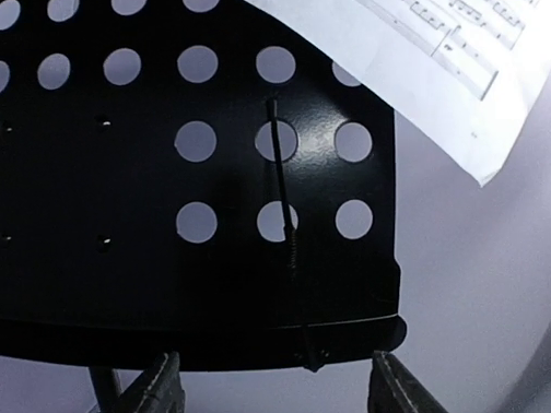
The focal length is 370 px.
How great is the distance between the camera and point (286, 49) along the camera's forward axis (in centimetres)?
19.3

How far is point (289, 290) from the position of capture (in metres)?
0.201

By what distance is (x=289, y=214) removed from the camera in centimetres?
19.9

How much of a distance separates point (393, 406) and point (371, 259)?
0.440 ft

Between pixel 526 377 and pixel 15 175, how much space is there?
2.429 ft

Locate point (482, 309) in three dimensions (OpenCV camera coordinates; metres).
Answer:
(0.319, 0.163, 0.502)

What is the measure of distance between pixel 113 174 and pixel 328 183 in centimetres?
11.7

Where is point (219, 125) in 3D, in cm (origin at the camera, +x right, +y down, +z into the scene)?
(-3.0, -4.3, 19.3)

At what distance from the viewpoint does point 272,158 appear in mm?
196

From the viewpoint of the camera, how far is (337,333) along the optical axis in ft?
0.653

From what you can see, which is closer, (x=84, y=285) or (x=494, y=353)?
(x=84, y=285)

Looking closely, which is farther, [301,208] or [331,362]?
[301,208]

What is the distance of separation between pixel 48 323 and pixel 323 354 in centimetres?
15.7

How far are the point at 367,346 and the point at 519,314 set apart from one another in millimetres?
462

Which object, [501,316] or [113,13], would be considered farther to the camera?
[501,316]

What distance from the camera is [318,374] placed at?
1.909 feet

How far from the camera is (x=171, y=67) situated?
0.188 meters

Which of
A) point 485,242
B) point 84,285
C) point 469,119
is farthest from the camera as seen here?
point 485,242

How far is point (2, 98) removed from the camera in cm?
17.5

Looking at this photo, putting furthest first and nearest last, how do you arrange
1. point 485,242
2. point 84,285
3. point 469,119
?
point 485,242 → point 84,285 → point 469,119

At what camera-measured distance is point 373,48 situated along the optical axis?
0.168m

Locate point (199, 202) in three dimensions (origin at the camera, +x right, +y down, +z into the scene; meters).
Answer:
(-0.040, -0.002, 0.194)

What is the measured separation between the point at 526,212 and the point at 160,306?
1.666 ft
